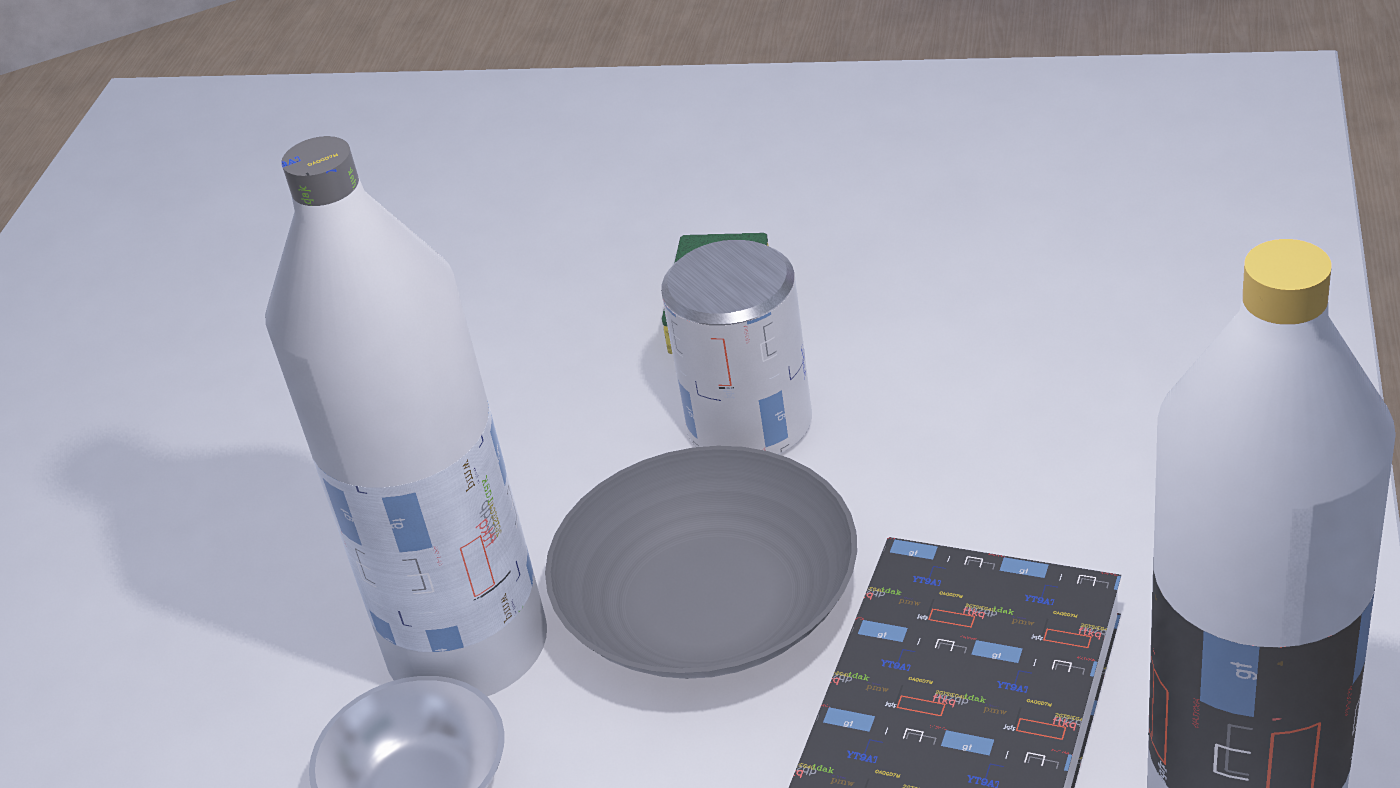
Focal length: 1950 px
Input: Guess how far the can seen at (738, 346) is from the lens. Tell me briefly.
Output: I'd say 1.055 meters.
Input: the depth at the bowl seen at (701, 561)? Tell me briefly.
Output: 1.056 meters, roughly.
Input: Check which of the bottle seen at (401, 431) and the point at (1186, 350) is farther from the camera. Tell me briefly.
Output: That's the point at (1186, 350).
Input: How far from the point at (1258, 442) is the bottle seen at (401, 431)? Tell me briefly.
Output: 0.382 meters or so.
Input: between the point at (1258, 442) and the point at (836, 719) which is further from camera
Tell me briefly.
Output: The point at (836, 719).
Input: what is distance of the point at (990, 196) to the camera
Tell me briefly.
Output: Maybe 1.280 meters.
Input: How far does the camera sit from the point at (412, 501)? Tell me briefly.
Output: Looks like 0.915 meters.
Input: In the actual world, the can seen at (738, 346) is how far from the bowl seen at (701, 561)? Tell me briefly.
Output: About 0.118 meters, straight-line.
